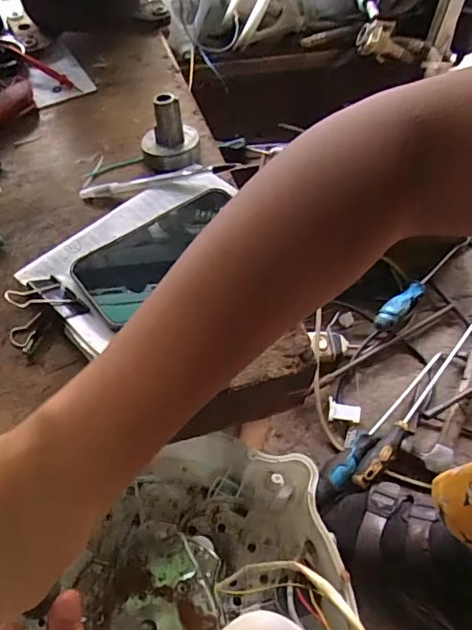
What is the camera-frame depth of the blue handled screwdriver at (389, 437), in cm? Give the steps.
Opposite edges: (330, 482), (450, 361)
True size parallel to the image plane ≈ 23.7 cm
Size in the image = √((450 - 330)² + (482 - 361)²) = 170 px
Focal length ≈ 500 px
Depth = focal length · true size / size in the image = 500 · 23.7 / 170 = 69.7 cm
